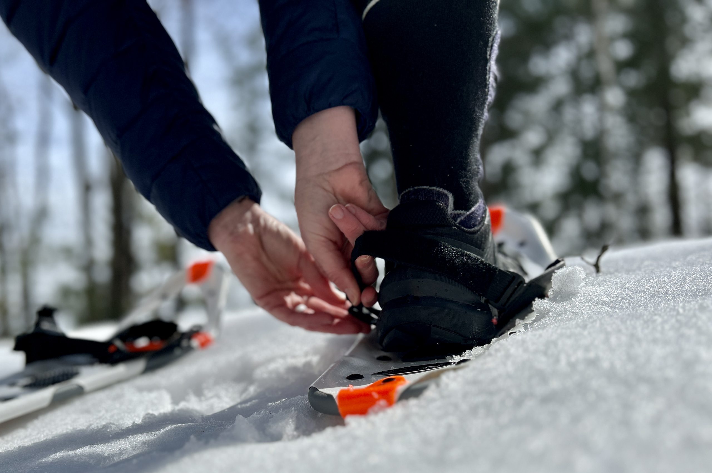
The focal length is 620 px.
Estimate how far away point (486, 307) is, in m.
0.500
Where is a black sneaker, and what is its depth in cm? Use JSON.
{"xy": [431, 291], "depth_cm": 48.5}
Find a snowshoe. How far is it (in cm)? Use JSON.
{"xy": [436, 301], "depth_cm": 48.5}
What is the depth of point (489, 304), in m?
0.503
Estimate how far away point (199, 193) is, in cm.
60.9
